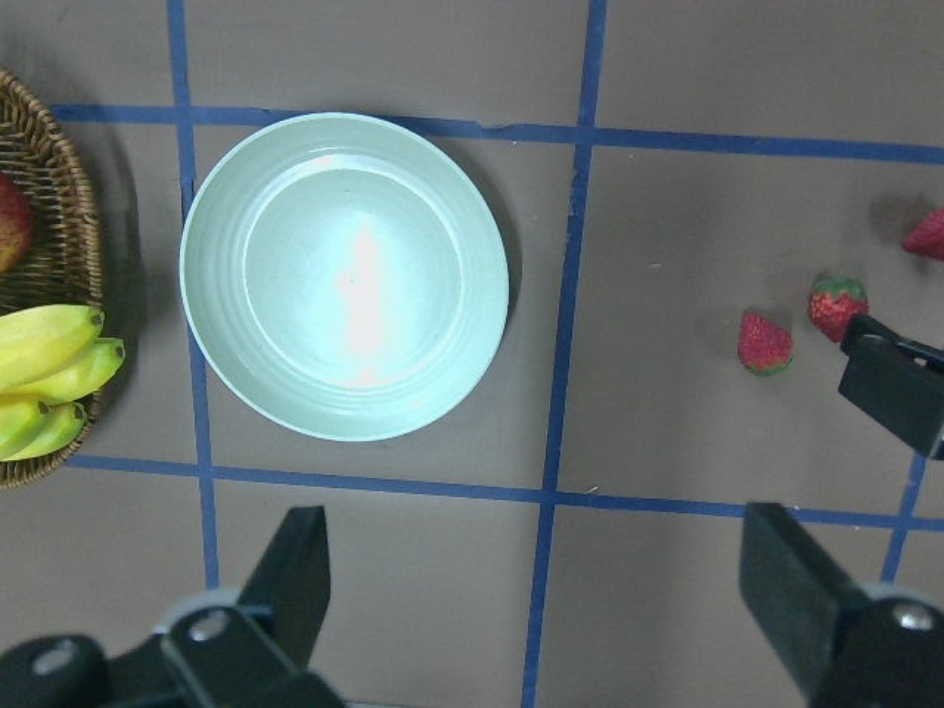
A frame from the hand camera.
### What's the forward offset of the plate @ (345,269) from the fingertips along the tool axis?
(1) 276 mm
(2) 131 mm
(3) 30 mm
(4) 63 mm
1

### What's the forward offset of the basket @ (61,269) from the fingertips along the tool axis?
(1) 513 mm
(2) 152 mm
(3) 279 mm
3

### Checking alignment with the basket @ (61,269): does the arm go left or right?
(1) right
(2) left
2

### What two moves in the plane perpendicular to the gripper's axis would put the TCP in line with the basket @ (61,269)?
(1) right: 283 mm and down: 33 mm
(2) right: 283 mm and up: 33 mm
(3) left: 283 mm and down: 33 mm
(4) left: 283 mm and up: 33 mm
4

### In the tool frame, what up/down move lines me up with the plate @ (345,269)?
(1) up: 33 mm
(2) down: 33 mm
1

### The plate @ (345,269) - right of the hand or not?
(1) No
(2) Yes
1

